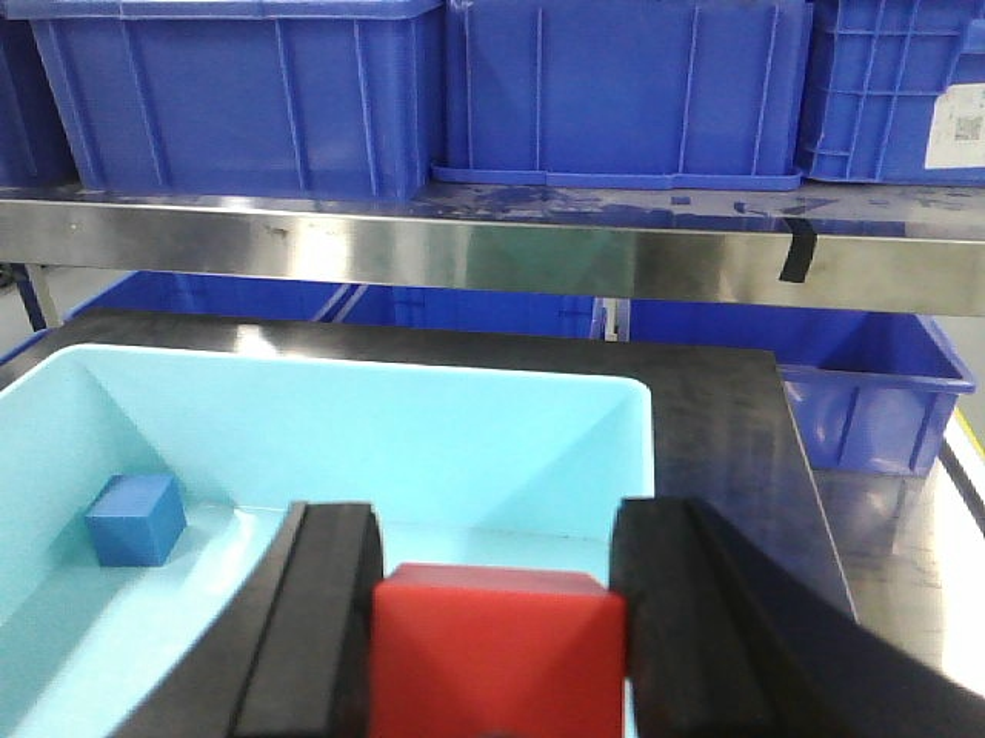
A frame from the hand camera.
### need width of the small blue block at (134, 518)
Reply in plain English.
Somewhere near 5.1 cm.

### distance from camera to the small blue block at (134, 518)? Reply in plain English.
I'd say 39.3 cm.

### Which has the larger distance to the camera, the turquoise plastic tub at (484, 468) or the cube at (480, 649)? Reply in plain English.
Probably the turquoise plastic tub.

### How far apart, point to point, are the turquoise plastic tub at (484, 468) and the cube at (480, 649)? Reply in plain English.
Approximately 31.8 cm.

